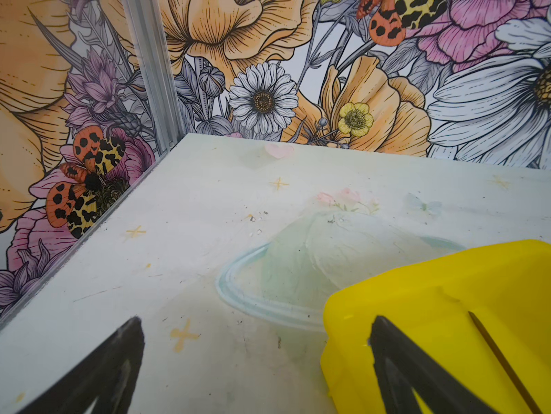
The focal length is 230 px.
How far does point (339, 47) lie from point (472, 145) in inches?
10.85

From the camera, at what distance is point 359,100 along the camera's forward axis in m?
0.400

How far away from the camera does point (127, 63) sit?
0.350m

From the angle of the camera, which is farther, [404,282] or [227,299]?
[227,299]

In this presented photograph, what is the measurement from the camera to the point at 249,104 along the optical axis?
0.433 metres

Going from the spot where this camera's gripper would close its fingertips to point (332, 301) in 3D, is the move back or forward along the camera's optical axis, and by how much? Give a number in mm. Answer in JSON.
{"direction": "forward", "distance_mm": 42}

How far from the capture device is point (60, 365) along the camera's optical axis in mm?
168

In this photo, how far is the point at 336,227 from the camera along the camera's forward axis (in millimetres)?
286

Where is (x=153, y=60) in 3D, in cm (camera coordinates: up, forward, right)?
(24.0, 38.4, -21.5)

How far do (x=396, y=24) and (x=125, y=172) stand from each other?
18.46 inches

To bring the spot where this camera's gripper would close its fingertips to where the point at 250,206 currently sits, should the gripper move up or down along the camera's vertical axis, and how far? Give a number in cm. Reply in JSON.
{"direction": "up", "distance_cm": 4.9}

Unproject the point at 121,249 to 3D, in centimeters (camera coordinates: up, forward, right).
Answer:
(-4.4, 24.6, -17.1)

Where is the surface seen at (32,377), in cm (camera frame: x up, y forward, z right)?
(-11.8, 16.1, -17.9)

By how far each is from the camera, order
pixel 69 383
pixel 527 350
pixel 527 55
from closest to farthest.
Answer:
pixel 69 383
pixel 527 350
pixel 527 55

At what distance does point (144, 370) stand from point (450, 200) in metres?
0.393

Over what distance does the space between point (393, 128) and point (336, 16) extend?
0.194 metres

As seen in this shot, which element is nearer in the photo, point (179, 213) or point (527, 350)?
point (527, 350)

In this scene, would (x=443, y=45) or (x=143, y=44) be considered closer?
(x=443, y=45)

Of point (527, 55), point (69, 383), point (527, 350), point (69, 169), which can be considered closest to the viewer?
point (69, 383)

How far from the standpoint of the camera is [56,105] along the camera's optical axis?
0.830ft

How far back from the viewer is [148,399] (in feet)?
0.522

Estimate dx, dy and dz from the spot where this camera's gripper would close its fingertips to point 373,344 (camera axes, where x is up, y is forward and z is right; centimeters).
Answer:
(-0.4, 0.5, 4.8)

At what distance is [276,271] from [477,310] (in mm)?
172

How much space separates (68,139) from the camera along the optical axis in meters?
0.273

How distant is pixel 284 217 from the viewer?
0.294 metres

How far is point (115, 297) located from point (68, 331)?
0.125 ft

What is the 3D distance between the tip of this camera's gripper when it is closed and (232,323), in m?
0.116
